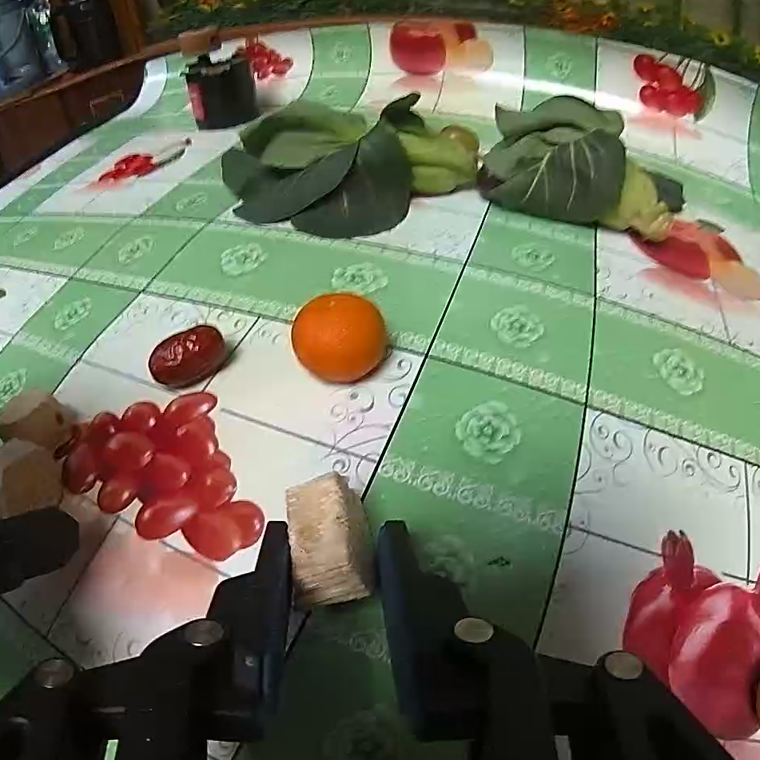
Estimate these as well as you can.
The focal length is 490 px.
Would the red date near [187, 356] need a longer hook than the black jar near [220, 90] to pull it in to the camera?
no

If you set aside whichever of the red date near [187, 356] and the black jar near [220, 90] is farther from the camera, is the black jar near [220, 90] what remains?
no

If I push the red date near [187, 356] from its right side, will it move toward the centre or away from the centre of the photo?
away from the centre

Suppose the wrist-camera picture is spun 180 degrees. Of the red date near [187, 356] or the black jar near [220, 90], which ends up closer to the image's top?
the red date

